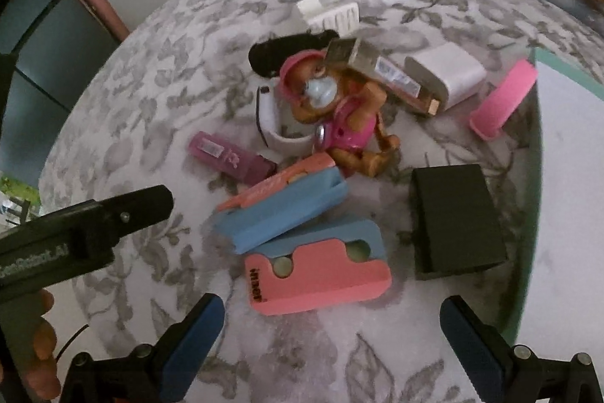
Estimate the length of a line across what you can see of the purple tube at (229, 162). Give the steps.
Actual size ≈ 2.0 cm
Edges: (224, 174), (238, 145)
Apparent size = √((238 - 224)² + (174 - 145)²) = 32 px
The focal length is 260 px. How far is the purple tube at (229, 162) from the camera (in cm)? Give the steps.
Distance from the camera = focal length · actual size / apparent size = 260 · 2.0 / 32 = 16.2 cm
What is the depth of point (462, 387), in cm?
10.5
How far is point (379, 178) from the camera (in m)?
0.146
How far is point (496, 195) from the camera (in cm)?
13.0
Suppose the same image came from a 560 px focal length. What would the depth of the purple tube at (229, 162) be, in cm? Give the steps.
Distance from the camera = focal length · actual size / apparent size = 560 · 2.0 / 32 = 35.0 cm
